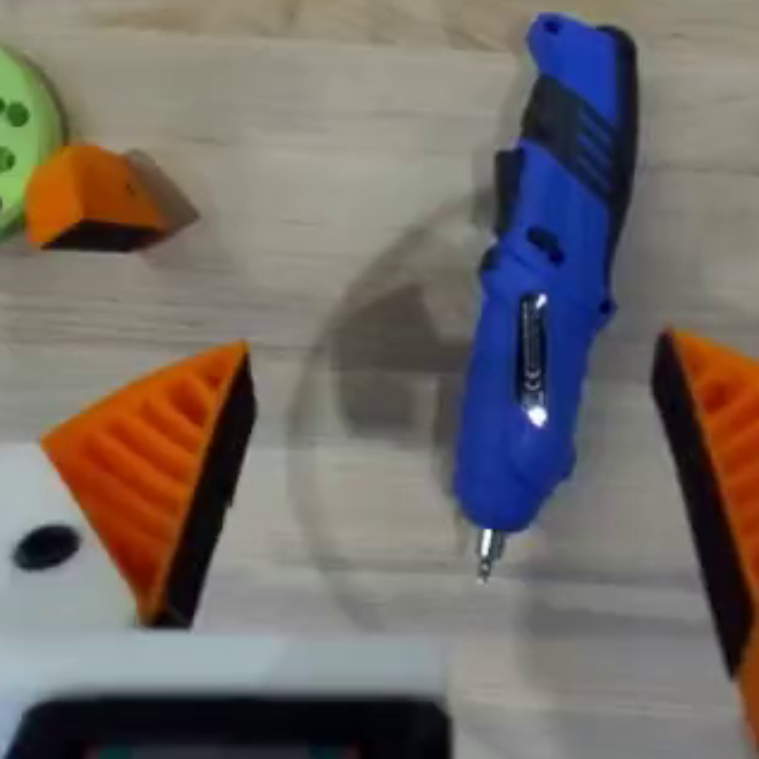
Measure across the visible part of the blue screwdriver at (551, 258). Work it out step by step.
Actual size: about 20.1 cm
Endpoints: (512, 532), (586, 25)
Size in pixels = sqrt((586 - 512)^2 + (532 - 25)^2) = 512 px
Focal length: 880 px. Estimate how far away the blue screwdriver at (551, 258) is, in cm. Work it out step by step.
Distance from the camera = focal length * actual size / size in pixels = 880 * 20.1 / 512 = 34.5 cm
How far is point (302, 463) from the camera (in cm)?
38.5
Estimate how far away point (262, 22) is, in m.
0.374
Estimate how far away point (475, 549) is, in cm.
38.6
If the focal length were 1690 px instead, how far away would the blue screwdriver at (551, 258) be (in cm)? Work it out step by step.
Distance from the camera = focal length * actual size / size in pixels = 1690 * 20.1 / 512 = 66.3 cm
